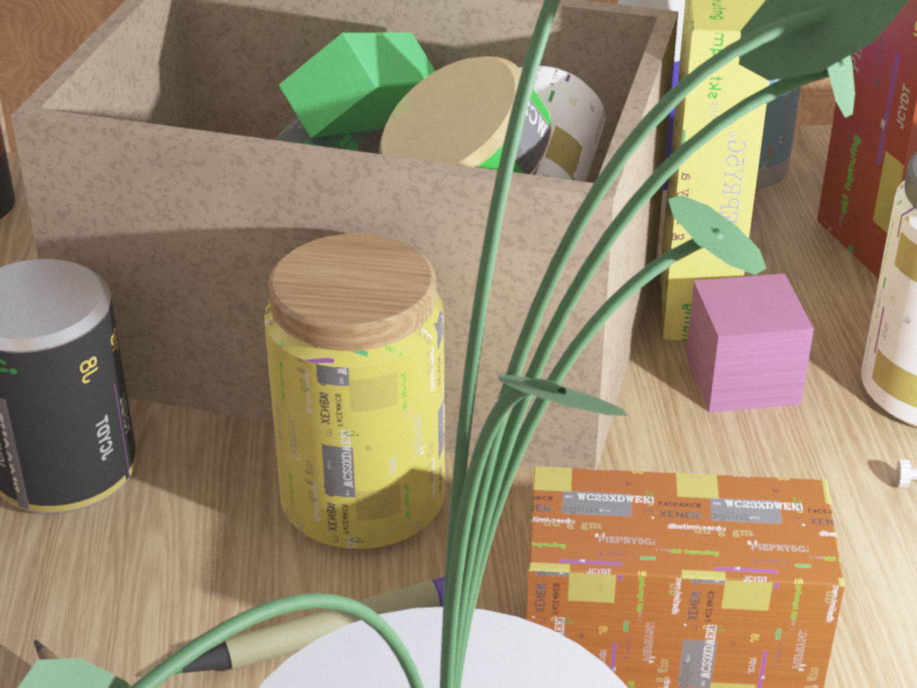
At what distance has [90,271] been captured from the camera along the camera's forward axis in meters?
0.781

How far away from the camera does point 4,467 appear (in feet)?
2.583

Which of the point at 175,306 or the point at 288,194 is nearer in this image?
the point at 288,194

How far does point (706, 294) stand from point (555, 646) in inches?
13.69

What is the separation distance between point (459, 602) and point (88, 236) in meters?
0.414

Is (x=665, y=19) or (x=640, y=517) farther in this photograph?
(x=665, y=19)

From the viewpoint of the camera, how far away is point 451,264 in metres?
0.768

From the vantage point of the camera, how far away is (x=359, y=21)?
3.017ft

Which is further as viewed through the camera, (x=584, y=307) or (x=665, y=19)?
(x=665, y=19)

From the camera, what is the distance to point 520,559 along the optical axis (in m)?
0.778

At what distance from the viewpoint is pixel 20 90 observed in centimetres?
135.1

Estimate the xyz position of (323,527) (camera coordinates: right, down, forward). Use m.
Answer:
(-0.065, 0.089, 0.772)

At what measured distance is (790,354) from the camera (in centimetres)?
85.0

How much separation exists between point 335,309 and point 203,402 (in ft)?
0.602

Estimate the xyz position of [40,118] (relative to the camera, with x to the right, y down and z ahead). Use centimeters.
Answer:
(-20.5, -11.1, 78.1)

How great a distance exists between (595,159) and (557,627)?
13.50 inches

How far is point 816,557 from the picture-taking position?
26.24 inches
